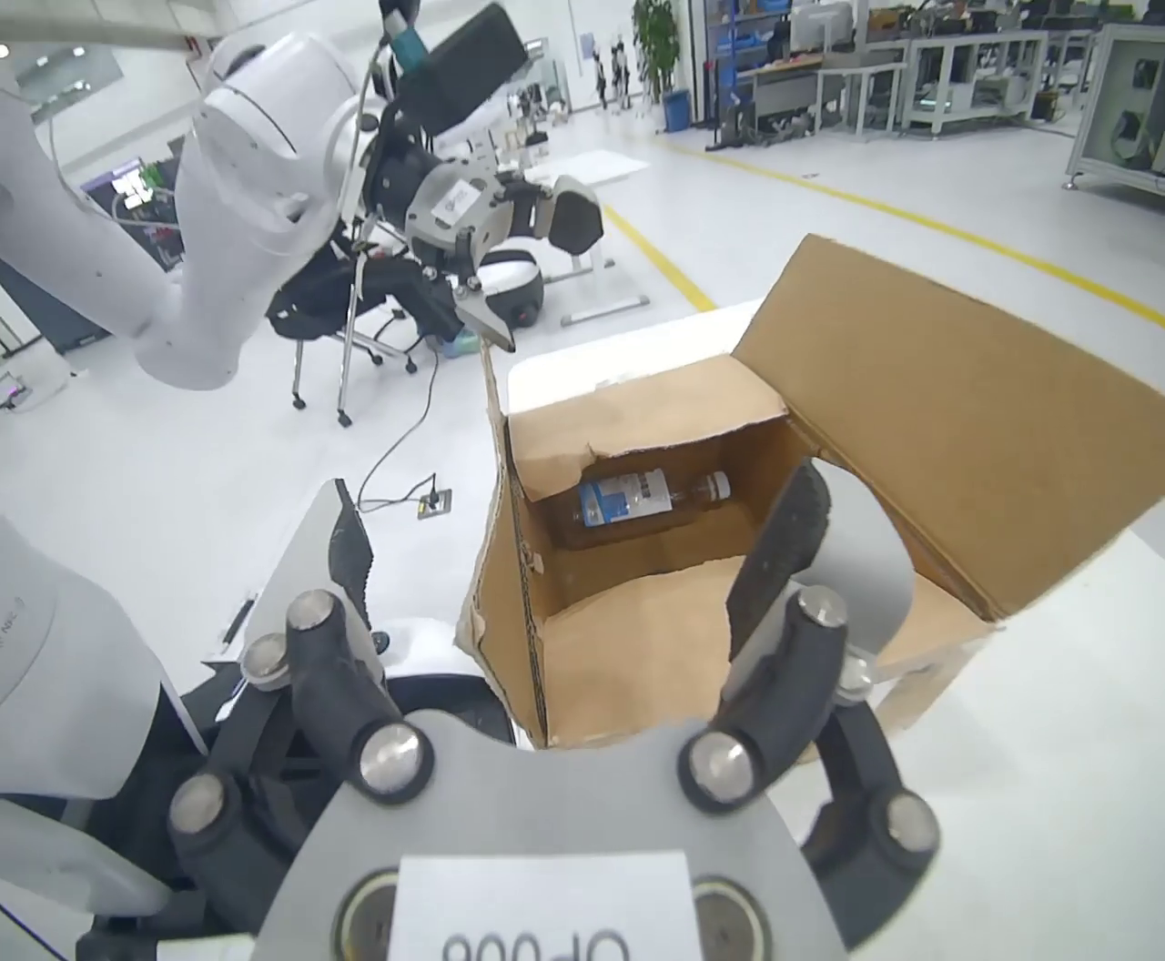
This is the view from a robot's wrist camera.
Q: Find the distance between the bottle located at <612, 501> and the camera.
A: 45.1 cm
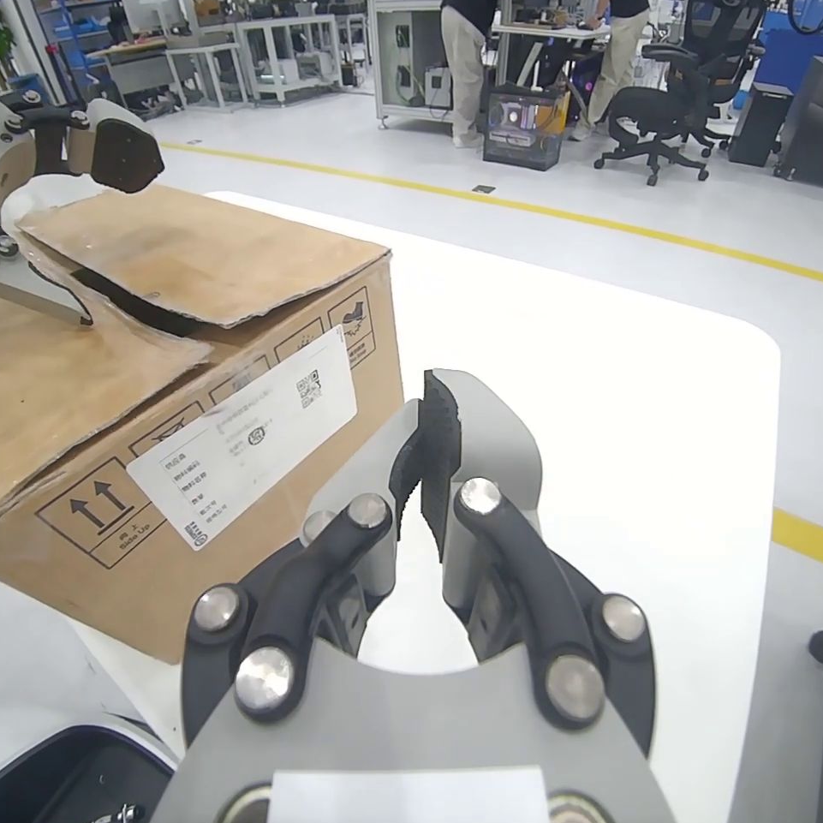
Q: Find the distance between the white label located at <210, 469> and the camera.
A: 20.7 cm
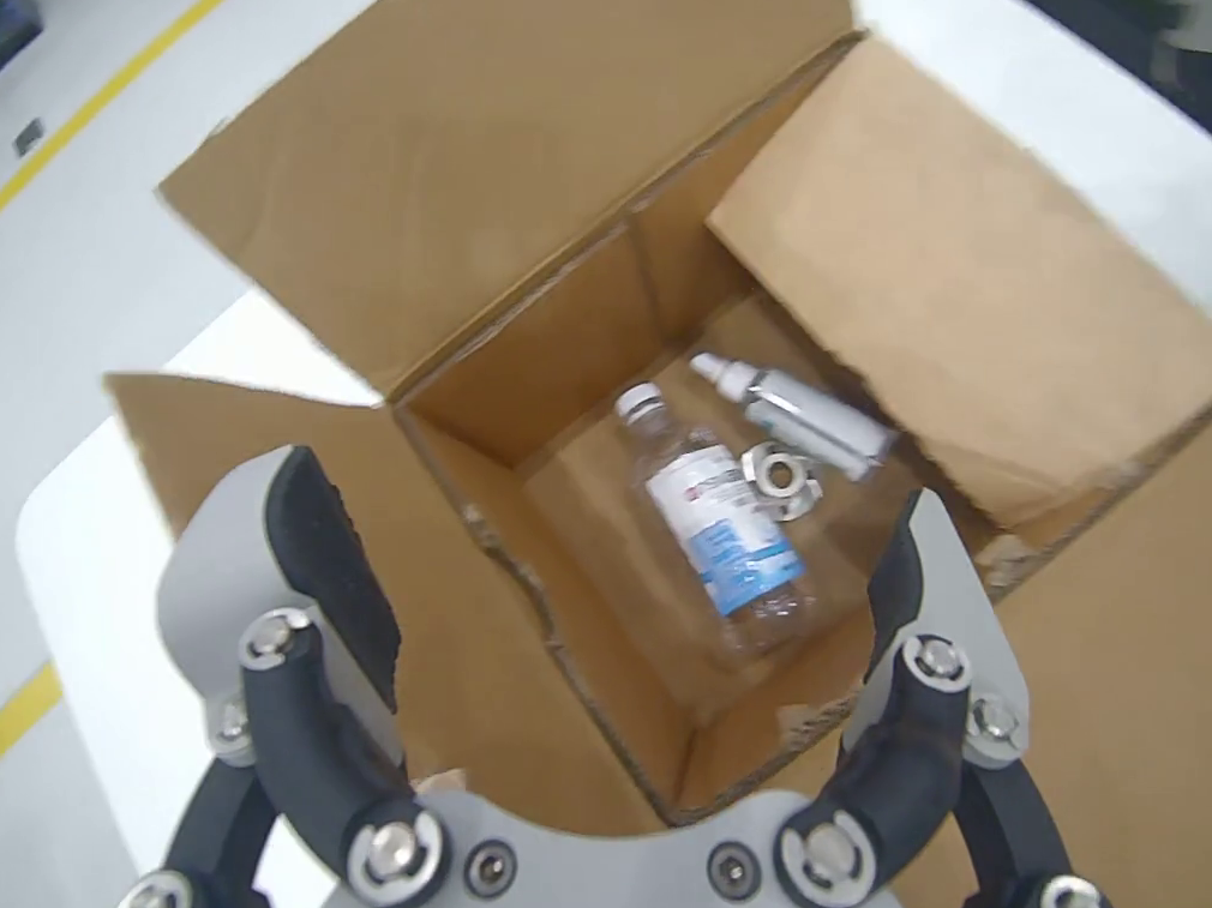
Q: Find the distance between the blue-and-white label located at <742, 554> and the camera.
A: 32.6 cm
